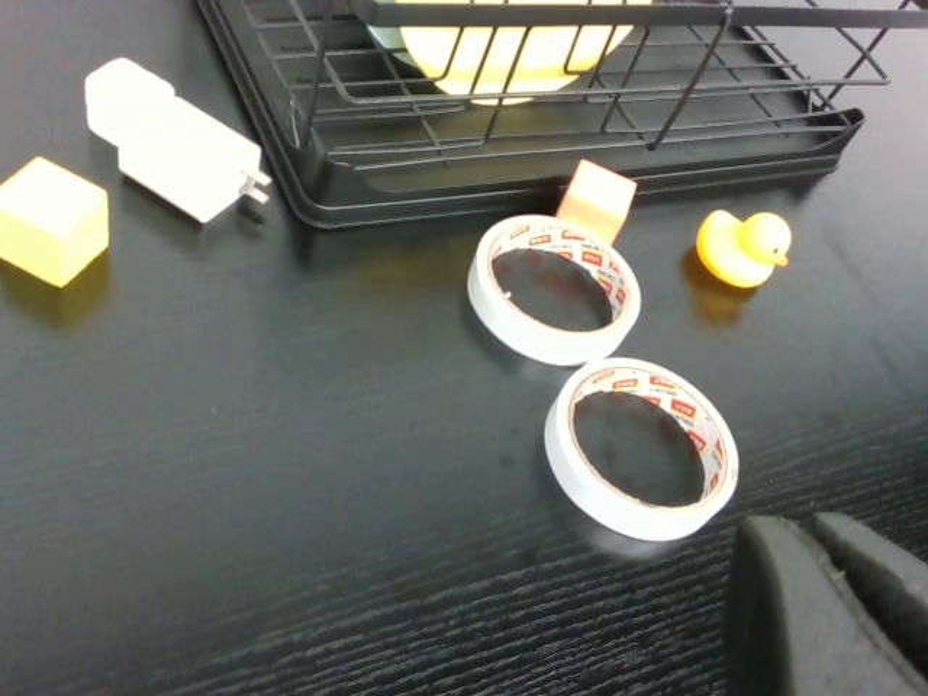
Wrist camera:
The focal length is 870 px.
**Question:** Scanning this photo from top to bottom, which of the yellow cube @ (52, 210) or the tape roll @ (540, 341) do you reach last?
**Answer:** the tape roll

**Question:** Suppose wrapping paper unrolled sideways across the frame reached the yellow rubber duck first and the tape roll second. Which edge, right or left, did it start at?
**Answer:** right

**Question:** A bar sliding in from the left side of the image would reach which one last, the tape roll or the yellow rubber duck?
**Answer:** the yellow rubber duck

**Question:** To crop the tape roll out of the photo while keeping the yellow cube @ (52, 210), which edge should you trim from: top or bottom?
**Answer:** bottom

